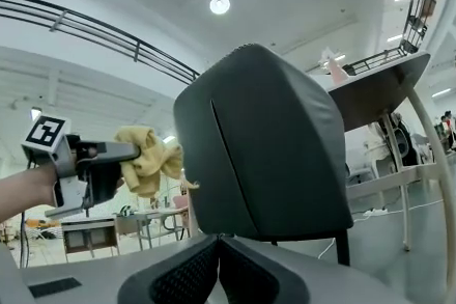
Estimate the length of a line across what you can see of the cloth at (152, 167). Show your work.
Actual size ≈ 12.9 cm
Endpoints: (144, 126), (158, 192)
Size in the image = √((158 - 144)² + (192 - 126)²) = 67 px
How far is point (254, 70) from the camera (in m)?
0.28
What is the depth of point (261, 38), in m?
5.37
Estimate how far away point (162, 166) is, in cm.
28.5
